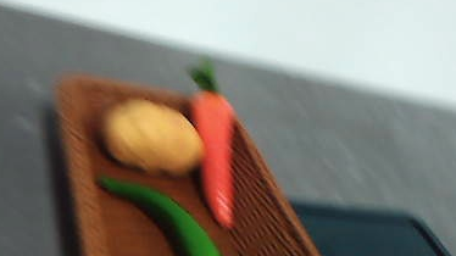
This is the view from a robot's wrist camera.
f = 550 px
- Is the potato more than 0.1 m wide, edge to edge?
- nope
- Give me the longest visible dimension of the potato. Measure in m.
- approximately 0.095 m
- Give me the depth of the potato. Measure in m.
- approximately 0.497 m
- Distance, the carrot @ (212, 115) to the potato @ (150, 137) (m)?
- approximately 0.077 m
